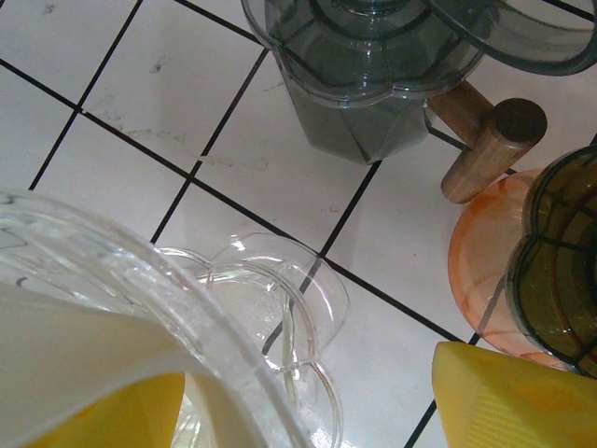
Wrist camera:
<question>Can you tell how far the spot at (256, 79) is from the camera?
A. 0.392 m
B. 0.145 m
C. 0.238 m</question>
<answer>C</answer>
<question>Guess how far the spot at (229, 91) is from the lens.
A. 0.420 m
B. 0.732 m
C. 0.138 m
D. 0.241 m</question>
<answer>D</answer>
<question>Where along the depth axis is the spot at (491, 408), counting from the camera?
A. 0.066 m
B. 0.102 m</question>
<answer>A</answer>
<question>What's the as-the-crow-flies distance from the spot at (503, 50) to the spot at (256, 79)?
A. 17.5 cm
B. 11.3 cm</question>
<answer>A</answer>
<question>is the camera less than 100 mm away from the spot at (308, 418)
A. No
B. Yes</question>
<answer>A</answer>
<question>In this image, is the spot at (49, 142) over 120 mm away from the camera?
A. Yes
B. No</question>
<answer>A</answer>
